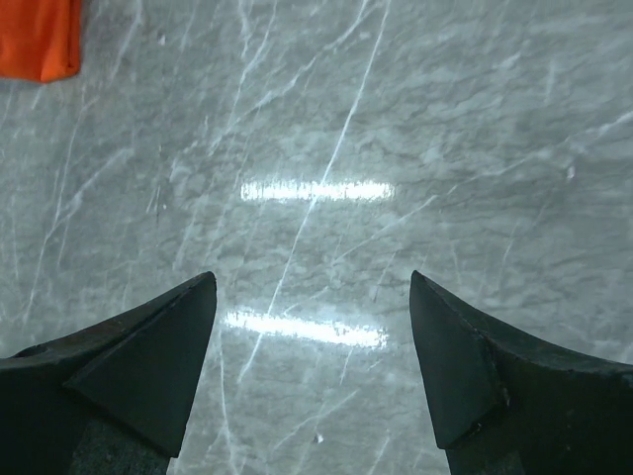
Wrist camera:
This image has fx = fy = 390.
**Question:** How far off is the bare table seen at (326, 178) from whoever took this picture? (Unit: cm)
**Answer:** 30.4

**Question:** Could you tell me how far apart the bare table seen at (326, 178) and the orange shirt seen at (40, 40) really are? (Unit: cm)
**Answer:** 35.9

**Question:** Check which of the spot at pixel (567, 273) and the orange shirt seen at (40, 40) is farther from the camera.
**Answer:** orange shirt seen at (40, 40)

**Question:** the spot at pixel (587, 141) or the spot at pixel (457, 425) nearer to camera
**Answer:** spot at pixel (457, 425)

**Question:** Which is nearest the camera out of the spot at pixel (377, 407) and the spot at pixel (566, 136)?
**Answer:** spot at pixel (566, 136)

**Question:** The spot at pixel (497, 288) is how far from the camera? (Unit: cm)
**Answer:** 25.8

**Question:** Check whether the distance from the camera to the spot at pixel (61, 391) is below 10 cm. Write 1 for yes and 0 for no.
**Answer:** 1

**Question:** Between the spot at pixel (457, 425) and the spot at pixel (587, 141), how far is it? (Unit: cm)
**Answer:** 22.3

